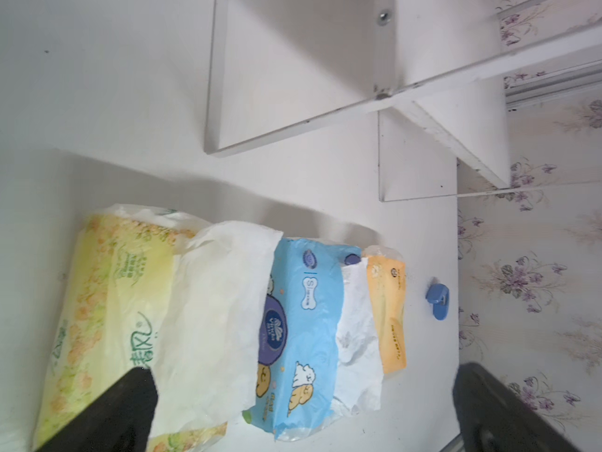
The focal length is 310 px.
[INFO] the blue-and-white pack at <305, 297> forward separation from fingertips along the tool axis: 4.8 inches
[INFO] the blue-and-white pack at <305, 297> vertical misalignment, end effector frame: down 3.2 inches
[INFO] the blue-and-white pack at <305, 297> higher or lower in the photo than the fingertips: higher
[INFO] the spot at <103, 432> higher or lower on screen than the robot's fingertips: lower
